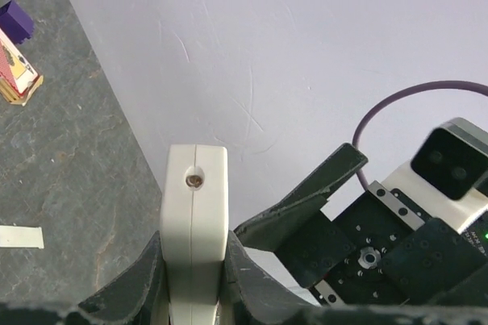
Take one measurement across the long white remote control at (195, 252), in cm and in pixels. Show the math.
Real size ~ 1.9 cm
Opposite edges: (161, 250), (224, 255)
Apparent size = sqrt((224 - 161)**2 + (255 - 250)**2) = 63 px
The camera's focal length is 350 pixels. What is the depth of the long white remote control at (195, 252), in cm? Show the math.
Distance = focal length * real size / apparent size = 350 * 1.9 / 63 = 10.6 cm
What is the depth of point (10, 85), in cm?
43.1
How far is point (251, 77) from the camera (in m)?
0.698
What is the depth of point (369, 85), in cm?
66.2
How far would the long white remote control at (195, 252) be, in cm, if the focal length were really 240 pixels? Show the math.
Distance = focal length * real size / apparent size = 240 * 1.9 / 63 = 7.2 cm
